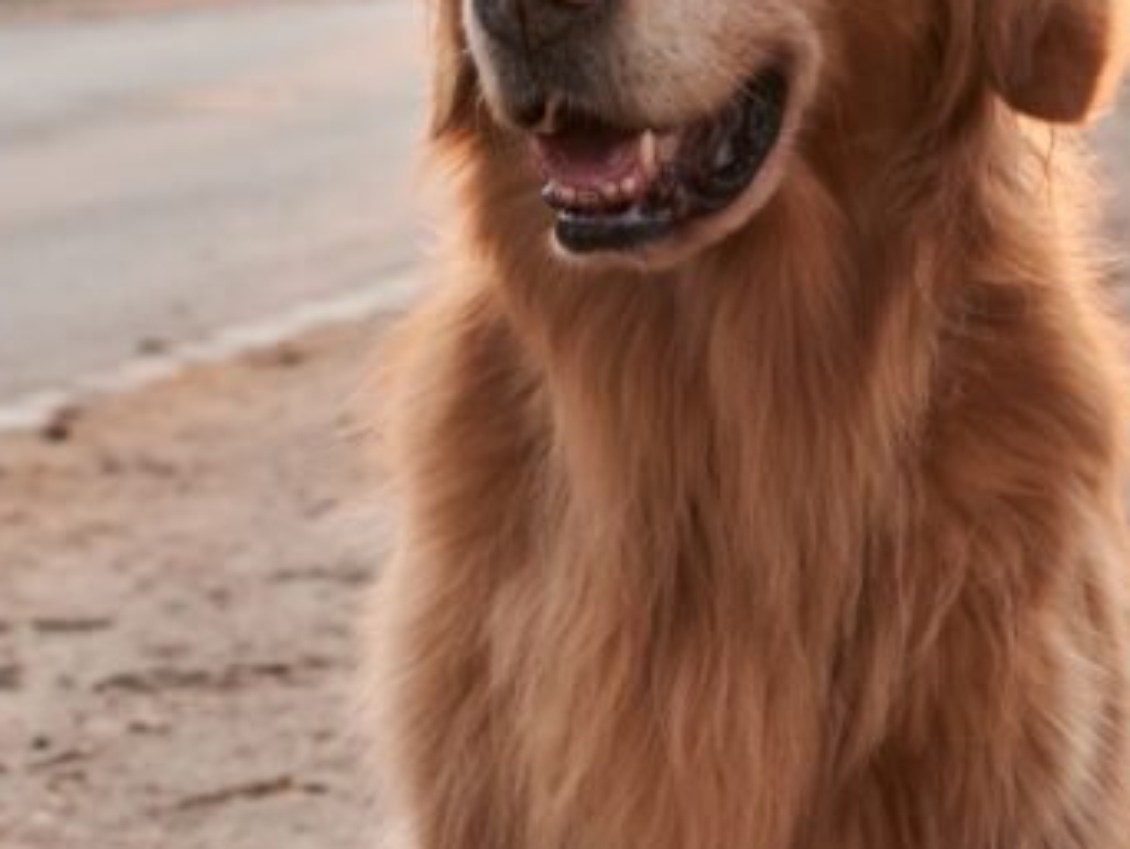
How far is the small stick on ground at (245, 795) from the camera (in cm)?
509.4
